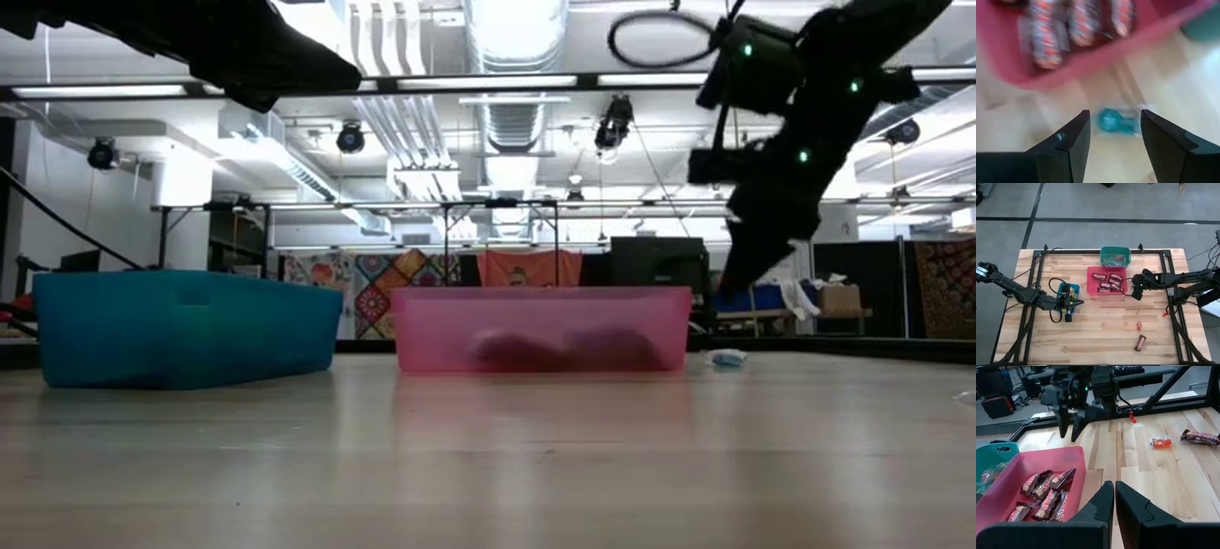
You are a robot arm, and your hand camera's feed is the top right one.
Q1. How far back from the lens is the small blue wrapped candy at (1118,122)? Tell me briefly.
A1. The camera is 16.7 cm from the small blue wrapped candy at (1118,122).

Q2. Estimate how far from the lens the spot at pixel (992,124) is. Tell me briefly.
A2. The depth is 16.0 cm.

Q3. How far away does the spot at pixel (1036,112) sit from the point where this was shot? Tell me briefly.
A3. It's about 16.7 cm away.

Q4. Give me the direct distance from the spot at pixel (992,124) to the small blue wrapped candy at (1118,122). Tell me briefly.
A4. It's about 12.1 cm.

